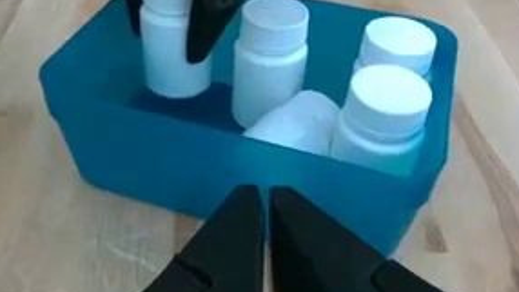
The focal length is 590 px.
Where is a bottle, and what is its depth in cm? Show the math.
Pixel: (271, 49)
Edges: (234, 60), (306, 64)
Size in the image = √((306 - 234)² + (64 - 60)²) = 72 px
Physical size ≈ 3.8 cm
Distance = focal length · physical size / size in the image = 590 · 3.8 / 72 = 31.1 cm
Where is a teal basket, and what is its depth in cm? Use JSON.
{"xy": [158, 147], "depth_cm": 26.1}
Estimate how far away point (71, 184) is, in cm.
31.3
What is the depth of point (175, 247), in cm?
28.1
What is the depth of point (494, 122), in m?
0.357
